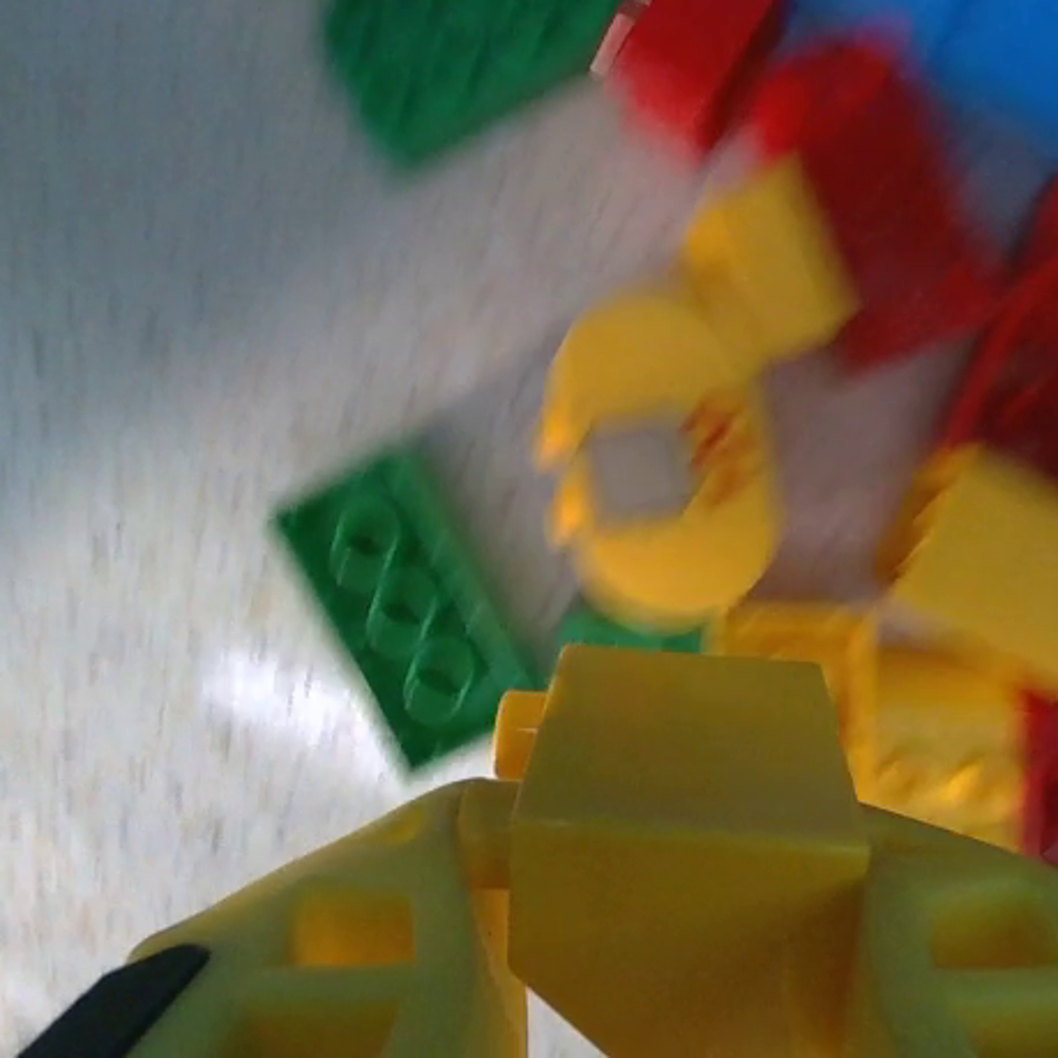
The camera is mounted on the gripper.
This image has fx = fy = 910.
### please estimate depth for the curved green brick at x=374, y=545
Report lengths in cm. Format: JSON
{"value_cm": 18.7}

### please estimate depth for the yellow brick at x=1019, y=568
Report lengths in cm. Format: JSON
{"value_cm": 16.9}

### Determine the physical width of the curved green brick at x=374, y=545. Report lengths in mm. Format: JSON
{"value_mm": 32}

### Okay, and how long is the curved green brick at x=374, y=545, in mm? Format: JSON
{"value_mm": 60}

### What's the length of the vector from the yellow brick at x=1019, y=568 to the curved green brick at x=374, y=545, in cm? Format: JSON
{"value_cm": 12.8}

